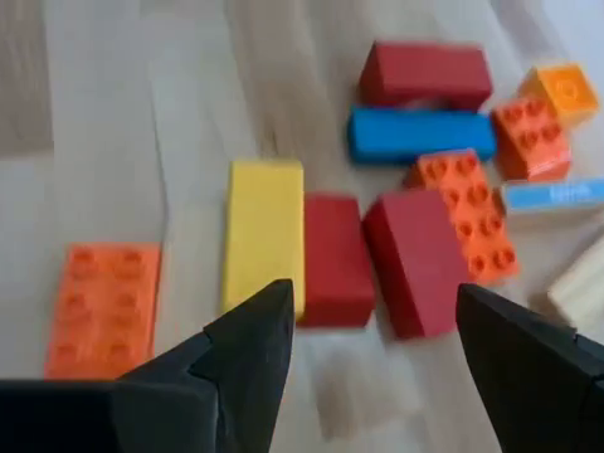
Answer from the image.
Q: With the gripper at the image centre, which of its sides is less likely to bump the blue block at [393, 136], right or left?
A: left
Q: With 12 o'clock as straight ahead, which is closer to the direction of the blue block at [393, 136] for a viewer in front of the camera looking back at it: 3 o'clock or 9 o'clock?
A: 9 o'clock
